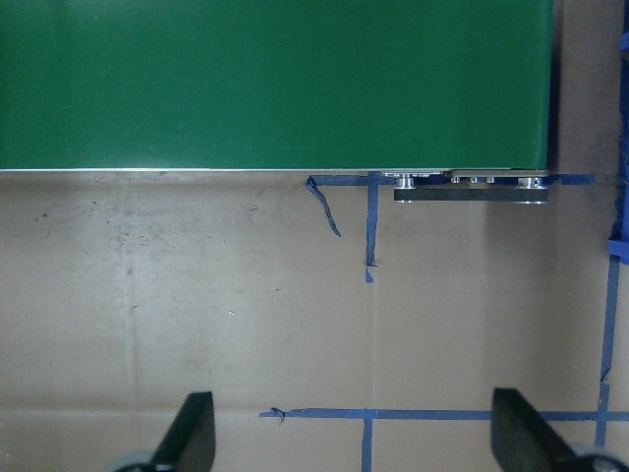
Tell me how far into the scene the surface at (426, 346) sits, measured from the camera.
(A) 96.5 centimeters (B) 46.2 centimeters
(B)
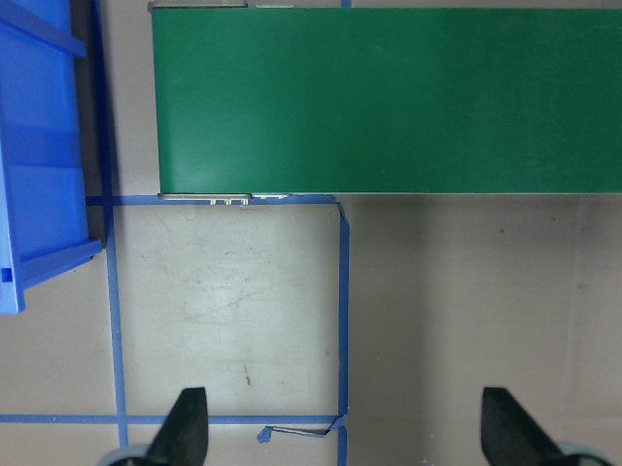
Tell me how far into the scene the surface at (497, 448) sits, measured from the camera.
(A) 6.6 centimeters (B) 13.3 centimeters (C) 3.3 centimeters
(B)
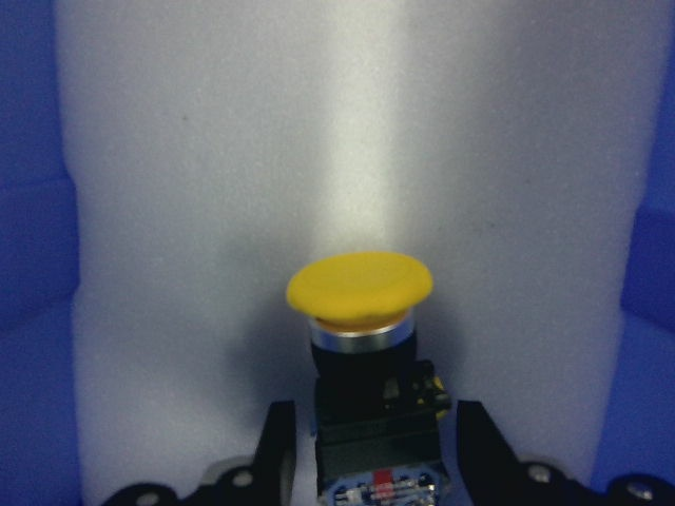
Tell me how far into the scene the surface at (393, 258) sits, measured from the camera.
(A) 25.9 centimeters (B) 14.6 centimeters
(B)
